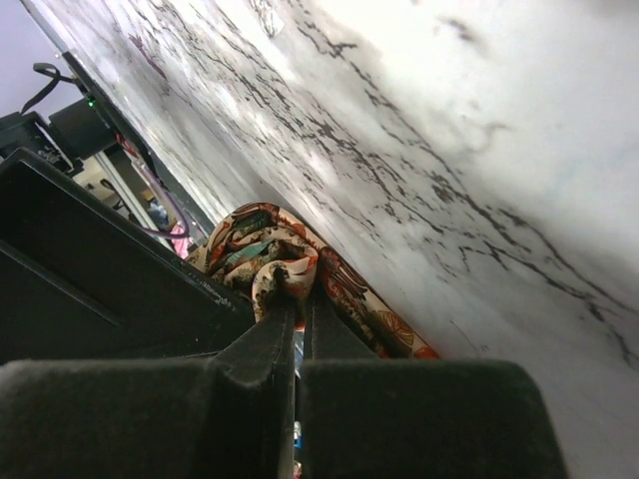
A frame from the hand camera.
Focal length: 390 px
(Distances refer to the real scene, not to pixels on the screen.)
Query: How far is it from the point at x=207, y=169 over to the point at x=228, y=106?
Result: 3.8 inches
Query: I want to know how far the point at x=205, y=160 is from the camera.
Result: 7.4 inches
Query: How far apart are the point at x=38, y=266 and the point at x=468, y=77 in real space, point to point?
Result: 4.6 inches
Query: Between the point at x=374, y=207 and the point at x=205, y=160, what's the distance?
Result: 5.3 inches
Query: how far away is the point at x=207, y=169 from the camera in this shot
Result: 7.9 inches
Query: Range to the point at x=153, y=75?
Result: 6.5 inches
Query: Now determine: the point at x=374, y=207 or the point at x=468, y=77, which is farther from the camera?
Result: the point at x=374, y=207
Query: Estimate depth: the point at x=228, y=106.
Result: 4.4 inches
